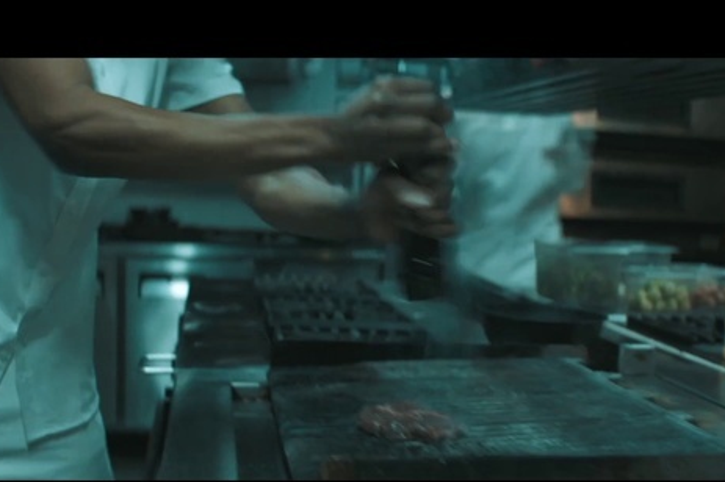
[request] Can you see whether the flat top griddle or the food container at [592, 271] is farther from the camera?
A) the flat top griddle B) the food container
[reply] B)
